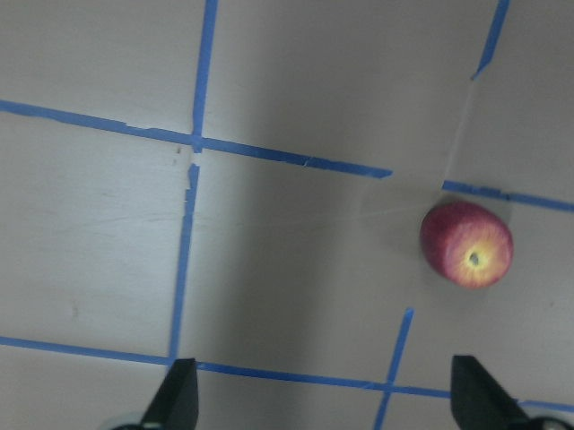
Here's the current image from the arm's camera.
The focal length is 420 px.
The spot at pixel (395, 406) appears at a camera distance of 47.5 centimetres.
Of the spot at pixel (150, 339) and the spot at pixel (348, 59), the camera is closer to the spot at pixel (348, 59).
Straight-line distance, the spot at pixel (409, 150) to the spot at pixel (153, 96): 23.7 centimetres.
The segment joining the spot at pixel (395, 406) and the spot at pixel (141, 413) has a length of 28.7 centimetres.
